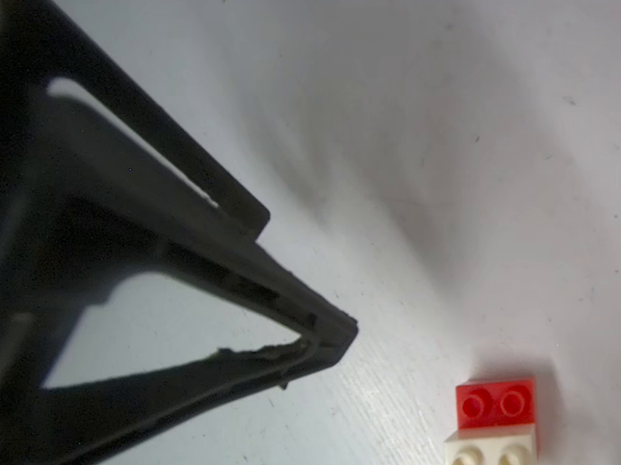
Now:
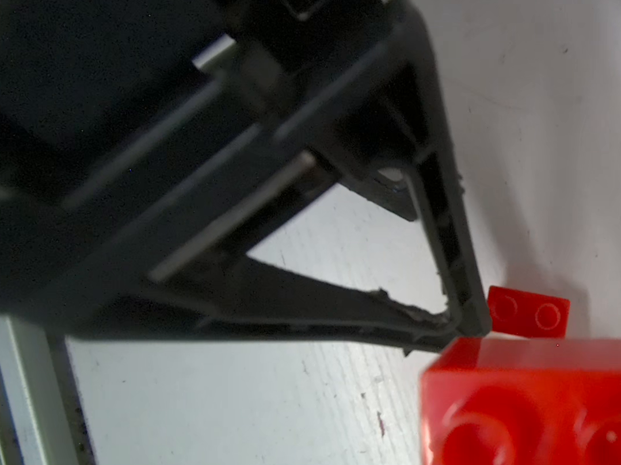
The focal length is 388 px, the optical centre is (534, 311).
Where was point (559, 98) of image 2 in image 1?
[481, 185]
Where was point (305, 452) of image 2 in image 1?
out of view
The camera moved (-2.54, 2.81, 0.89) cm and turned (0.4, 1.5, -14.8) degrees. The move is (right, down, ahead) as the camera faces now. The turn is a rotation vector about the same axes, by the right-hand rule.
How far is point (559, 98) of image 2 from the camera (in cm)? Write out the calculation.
Match in image 1: (481, 185)
Lens distortion: small, but non-square pixels can throw off triangulation
Depth by eye ≈ 16.6 cm
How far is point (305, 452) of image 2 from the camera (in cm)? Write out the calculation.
Match in image 1: out of view, so can't triangulate
Depth by eye ≈ 16.3 cm
